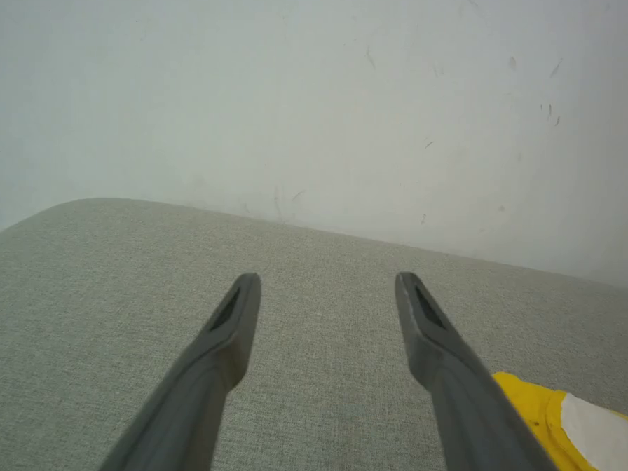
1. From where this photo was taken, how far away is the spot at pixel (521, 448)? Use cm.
5.3 cm.
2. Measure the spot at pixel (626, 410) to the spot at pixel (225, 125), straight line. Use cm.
61.3 cm.
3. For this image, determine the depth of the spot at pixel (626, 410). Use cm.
25.3 cm.
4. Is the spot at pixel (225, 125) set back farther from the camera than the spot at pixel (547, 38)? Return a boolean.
True
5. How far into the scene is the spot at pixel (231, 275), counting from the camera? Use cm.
36.1 cm.
